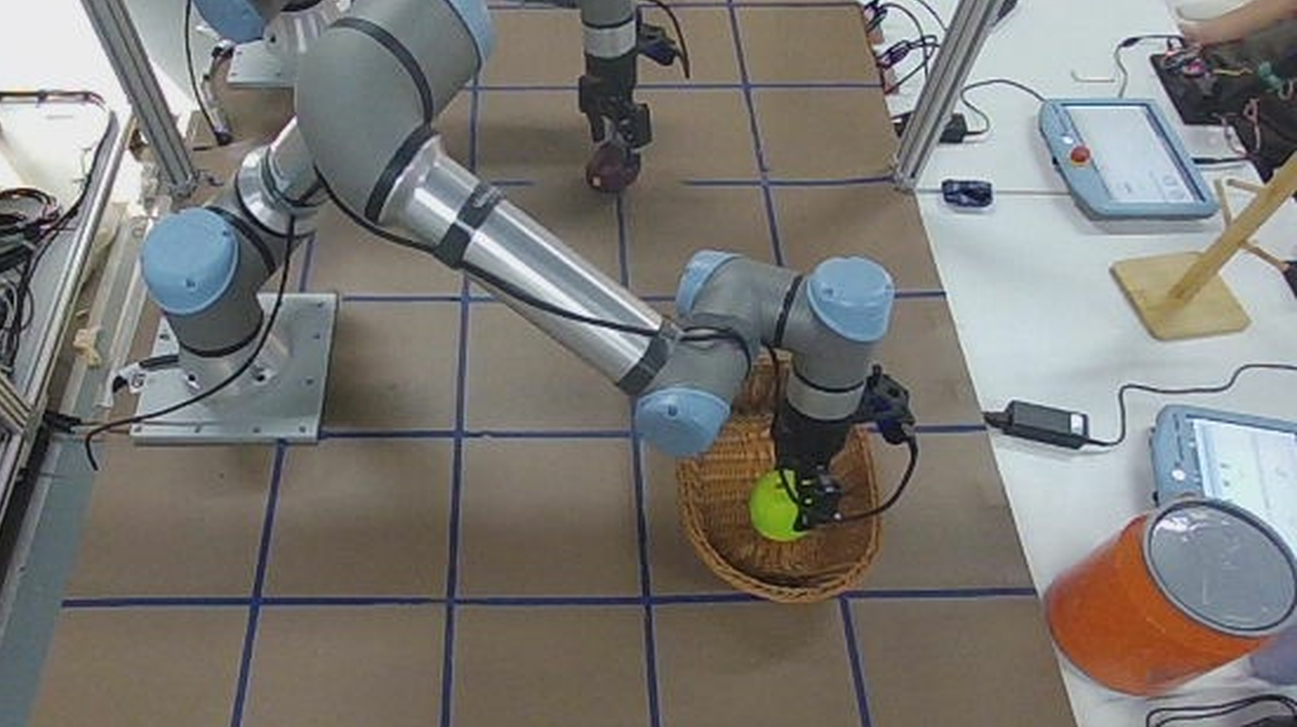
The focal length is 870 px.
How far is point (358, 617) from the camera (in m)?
1.056
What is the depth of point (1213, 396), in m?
1.299
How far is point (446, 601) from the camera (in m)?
1.062
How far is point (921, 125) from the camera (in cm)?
130.8
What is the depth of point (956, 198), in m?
1.494
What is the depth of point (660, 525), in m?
1.115
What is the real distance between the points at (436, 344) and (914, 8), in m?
1.288
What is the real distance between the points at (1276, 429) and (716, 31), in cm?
111.8
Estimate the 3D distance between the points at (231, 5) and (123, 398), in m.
0.632
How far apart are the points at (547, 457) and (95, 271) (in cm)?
176.0
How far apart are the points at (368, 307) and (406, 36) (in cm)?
59.4
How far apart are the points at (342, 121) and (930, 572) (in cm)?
84.9
